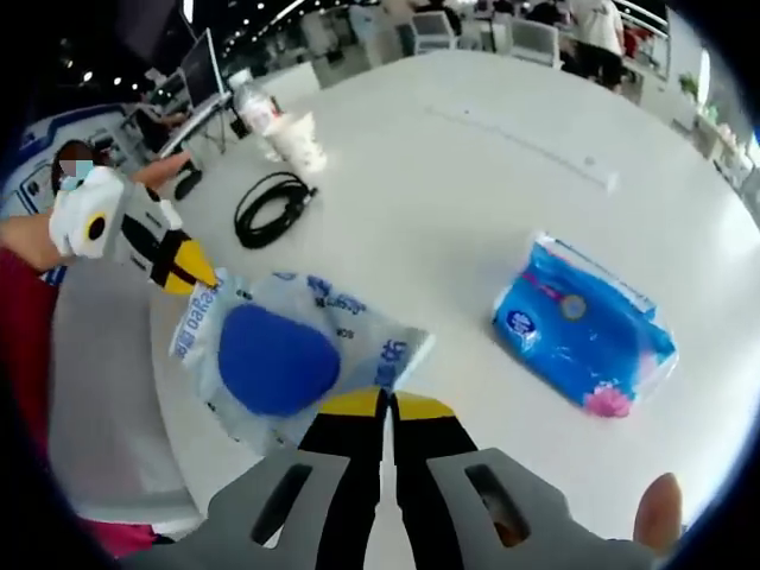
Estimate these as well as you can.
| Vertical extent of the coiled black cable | 0.016 metres |
